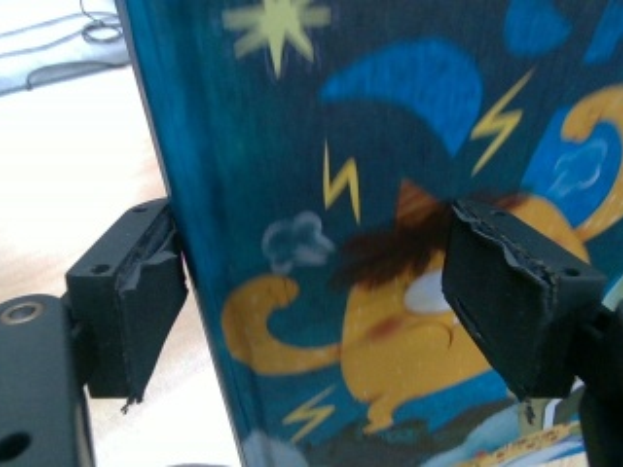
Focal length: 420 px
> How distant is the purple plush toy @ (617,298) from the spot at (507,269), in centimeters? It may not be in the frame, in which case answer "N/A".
N/A
> distance from camera to the cover @ (382,146), in centimeters? It may not be in the frame, in which case answer "N/A".
About 8.7 cm
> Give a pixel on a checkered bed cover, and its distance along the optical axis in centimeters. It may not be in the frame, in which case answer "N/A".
N/A
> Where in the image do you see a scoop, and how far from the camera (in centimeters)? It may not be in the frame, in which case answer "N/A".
N/A
